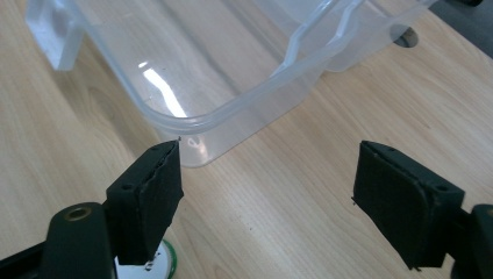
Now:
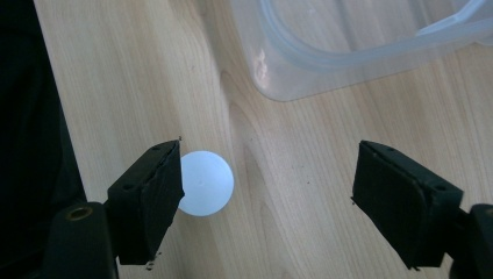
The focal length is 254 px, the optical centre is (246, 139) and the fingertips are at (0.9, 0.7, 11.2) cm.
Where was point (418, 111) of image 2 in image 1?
[317, 133]
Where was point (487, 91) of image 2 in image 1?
[360, 101]
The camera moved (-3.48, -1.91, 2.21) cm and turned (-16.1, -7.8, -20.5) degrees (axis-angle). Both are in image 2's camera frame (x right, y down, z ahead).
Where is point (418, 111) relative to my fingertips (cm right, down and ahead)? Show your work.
Match in image 1: (317, 133)
Lens distortion: small
With the camera's turn undone = (317, 133) rotated by (16.1, 7.8, 20.5) degrees = (369, 93)
Shift in x = 369 - 418 = -49 px
Pixels from centre = 369 - 246 = 123 px
Depth = (focal length * move right - pixels from centre * move ahead) / shift = (254 * (-3.48) - 123 * 2.21) / (-49) = (-883.92 - 271.83) / (-49) = -1155.75 / (-49) = 23.6 cm
Right of the camera ~ 16.1 cm
Down from the camera ~ -2.7 cm
Offset = (right, down, depth) - fingertips = (16.1, -2.7, 23.6) - (0.9, 0.7, 11.2) = (15.2, -3.4, 12.4) cm
Between the fingers? no
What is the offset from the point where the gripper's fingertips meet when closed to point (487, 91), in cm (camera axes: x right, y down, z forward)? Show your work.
Match in image 1: (360, 101)
Lens distortion: small
With the camera's turn undone = (360, 101) rotated by (16.1, 7.8, 20.5) degrees = (434, 75)
Shift in x = 434 - 487 = -53 px
Pixels from centre = 434 - 246 = 188 px
Depth = (focal length * move right - pixels from centre * move ahead) / shift = (254 * (-3.48) - 188 * 2.21) / (-53) = (-883.92 - 415.48) / (-53) = -1299.4 / (-53) = 24.5 cm
Right of the camera ~ 23.6 cm
Down from the camera ~ -4.7 cm
Offset = (right, down, depth) - fingertips = (23.6, -4.7, 24.5) - (0.9, 0.7, 11.2) = (22.7, -5.4, 13.3) cm
Between the fingers? no
